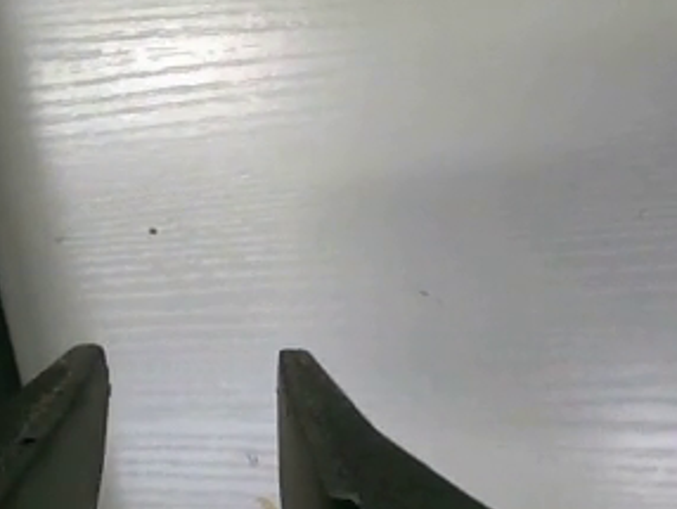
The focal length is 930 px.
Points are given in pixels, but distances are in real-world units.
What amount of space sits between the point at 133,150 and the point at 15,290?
0.057m

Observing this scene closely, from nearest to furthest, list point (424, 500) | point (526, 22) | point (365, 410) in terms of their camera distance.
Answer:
point (424, 500), point (526, 22), point (365, 410)

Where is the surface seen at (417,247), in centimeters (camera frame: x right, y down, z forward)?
(2.1, -0.2, 25.4)

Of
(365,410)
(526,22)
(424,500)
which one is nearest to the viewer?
(424,500)

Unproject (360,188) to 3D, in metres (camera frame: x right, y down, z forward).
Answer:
(0.005, -0.018, 0.251)

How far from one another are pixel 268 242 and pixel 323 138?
3.3 centimetres

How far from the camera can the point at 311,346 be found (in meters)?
0.264

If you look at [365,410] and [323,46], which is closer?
[323,46]

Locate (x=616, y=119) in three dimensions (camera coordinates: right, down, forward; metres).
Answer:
(0.069, -0.034, 0.242)

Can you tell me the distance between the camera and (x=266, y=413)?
0.270 m

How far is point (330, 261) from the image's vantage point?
25.7 cm

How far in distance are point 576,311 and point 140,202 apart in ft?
0.399

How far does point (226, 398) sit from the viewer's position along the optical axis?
0.270m

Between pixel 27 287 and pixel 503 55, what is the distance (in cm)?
14.8

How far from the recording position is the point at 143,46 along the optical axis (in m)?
0.246

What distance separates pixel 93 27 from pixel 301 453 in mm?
172

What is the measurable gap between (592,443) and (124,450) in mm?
135

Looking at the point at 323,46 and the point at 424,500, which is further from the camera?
the point at 323,46

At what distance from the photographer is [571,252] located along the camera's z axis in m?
0.251

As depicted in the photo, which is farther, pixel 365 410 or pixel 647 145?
pixel 365 410

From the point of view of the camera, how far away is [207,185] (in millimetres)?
255

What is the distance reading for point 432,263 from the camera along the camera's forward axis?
10.04 inches

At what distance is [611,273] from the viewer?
0.825 feet
